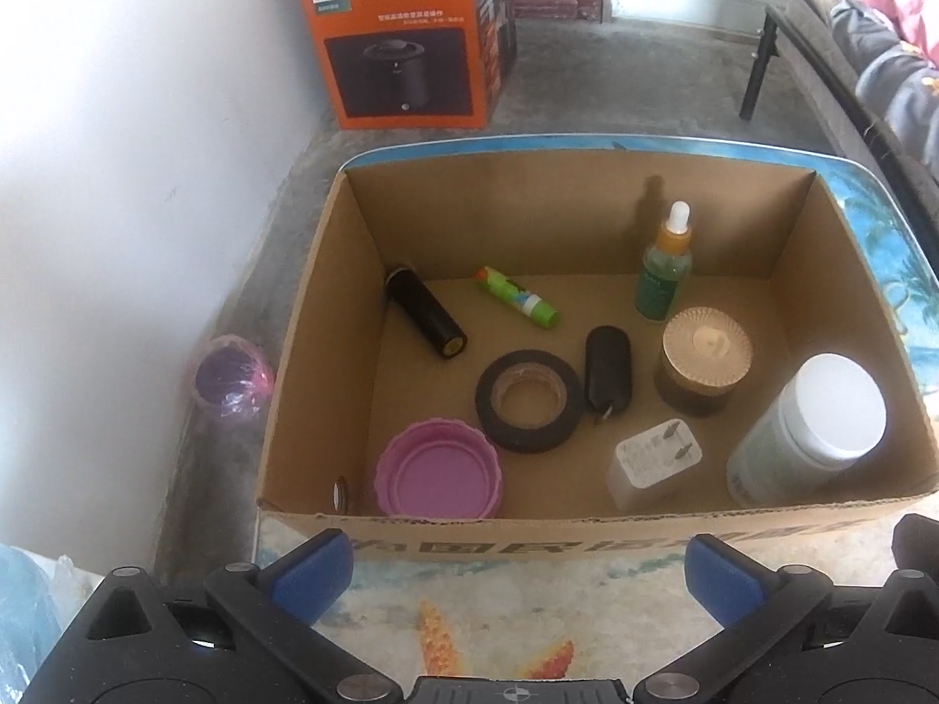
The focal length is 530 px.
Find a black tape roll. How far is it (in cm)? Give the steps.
Position in the image: (545, 366)
Edges: (475, 401), (584, 401)
Apparent span = 584 − 475 = 109 px
Actual span ≈ 6.7 cm
Depth = focal length × actual span ÷ apparent span = 530 × 6.7 ÷ 109 = 32.6 cm
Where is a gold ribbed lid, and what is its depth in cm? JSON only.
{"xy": [708, 350], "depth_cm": 29.9}
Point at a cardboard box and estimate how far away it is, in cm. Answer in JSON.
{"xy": [569, 222], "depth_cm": 33.8}
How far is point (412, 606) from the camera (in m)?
0.29
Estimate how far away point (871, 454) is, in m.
0.25
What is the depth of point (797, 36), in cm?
82.7
